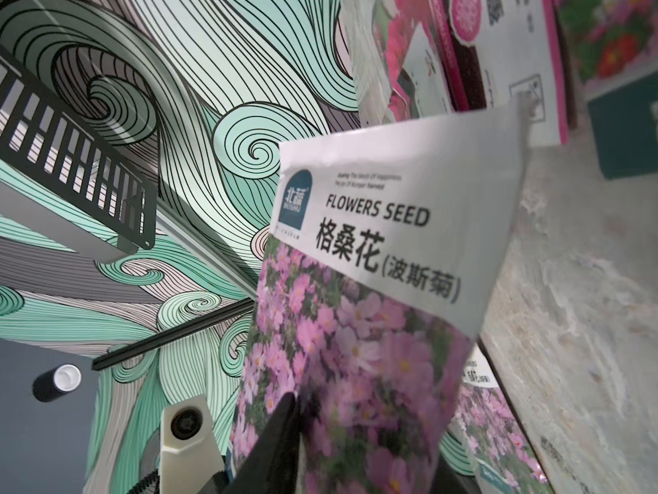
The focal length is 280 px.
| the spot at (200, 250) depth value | 0.627 meters. |
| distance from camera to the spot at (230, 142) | 0.470 meters. |
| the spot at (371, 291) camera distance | 0.076 meters. |
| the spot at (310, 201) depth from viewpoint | 0.107 meters. |
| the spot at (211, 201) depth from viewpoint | 0.556 meters. |
